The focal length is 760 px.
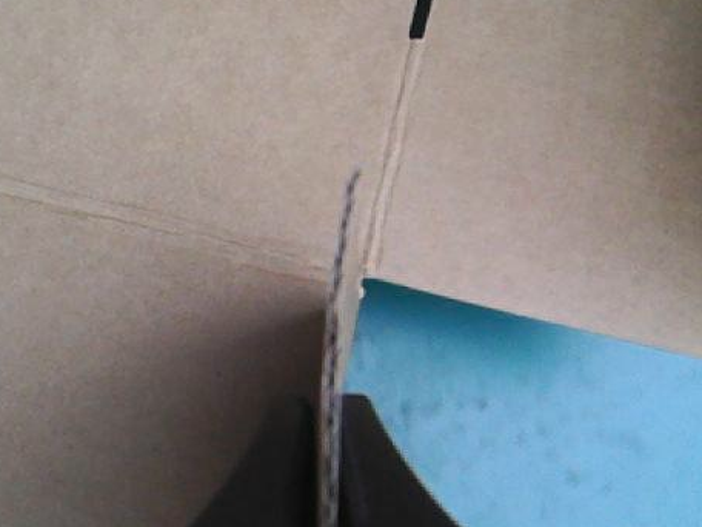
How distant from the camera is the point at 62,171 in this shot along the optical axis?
0.201 m

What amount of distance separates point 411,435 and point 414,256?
51 mm

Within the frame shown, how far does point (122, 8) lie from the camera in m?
0.212

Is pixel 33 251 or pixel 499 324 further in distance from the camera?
pixel 499 324

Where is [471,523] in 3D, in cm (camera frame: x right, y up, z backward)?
(3.4, -7.3, -22.0)

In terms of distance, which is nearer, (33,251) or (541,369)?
(33,251)

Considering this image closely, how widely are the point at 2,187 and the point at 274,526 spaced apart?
0.151 meters

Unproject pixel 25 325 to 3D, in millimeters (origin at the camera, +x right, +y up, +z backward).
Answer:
(-84, -16, -193)

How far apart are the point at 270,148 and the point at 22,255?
0.073m

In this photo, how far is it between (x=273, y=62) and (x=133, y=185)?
0.179ft

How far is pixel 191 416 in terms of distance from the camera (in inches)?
7.85

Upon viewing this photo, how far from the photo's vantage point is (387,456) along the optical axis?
0.098 meters

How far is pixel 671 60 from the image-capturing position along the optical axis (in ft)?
0.832

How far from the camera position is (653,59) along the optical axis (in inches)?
9.92

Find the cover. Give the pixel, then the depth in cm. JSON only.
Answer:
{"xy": [556, 147], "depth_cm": 23.9}

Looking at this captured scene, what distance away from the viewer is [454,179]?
22.9cm

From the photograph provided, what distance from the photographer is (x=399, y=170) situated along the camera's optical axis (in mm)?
225
